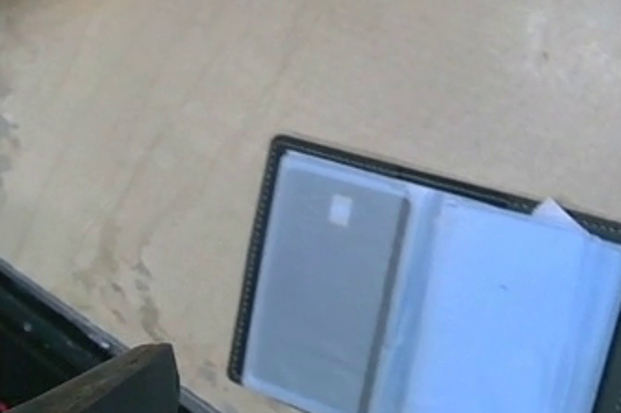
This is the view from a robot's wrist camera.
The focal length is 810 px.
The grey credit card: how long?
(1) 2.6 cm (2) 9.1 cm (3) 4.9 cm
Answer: 2
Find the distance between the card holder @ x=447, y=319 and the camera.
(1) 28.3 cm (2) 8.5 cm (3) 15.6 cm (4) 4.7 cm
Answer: 1
